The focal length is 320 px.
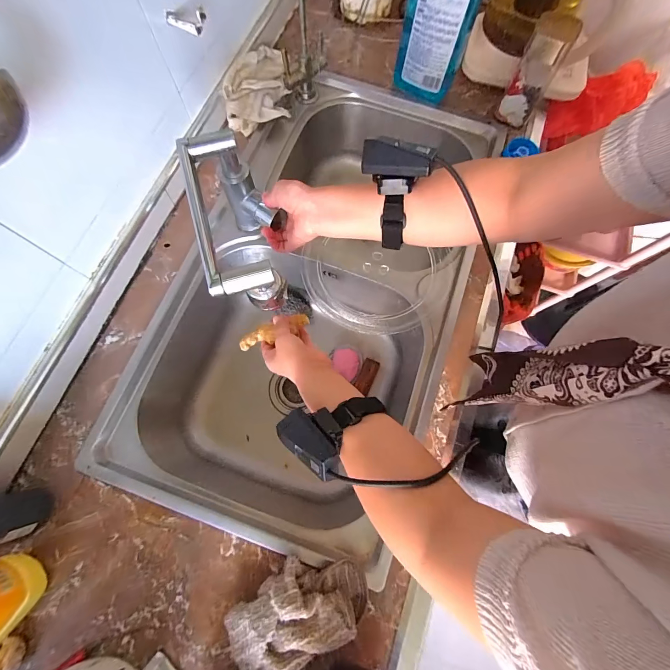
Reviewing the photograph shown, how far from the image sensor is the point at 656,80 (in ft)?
1.98

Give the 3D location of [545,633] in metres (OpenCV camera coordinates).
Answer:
(0.096, 0.137, 0.145)

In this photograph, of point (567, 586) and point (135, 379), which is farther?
point (135, 379)

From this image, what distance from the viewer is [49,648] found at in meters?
0.36

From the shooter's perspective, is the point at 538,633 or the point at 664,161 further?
the point at 664,161

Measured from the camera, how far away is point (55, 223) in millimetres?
367

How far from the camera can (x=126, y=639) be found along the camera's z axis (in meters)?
0.37

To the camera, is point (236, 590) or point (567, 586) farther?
point (236, 590)

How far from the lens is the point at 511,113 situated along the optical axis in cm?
56.6

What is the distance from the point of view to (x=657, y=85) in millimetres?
603

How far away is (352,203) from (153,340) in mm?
351

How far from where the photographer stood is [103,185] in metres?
0.42

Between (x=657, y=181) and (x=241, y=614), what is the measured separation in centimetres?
54.0

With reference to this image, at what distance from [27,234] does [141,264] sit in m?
0.16

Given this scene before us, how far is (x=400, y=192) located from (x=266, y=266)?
16.0 centimetres

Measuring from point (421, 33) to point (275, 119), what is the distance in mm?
272

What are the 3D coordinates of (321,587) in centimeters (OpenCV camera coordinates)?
(-1.6, 29.6, 37.1)

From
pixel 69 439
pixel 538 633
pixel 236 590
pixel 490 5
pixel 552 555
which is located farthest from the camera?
pixel 490 5

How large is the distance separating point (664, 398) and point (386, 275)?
1.236 feet

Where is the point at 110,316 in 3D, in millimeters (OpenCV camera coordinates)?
(-336, -27, 476)

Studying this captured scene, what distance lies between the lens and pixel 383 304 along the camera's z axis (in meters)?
0.54

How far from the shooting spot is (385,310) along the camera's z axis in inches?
21.41

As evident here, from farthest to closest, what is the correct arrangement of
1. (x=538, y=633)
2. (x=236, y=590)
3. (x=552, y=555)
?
(x=236, y=590) > (x=552, y=555) > (x=538, y=633)
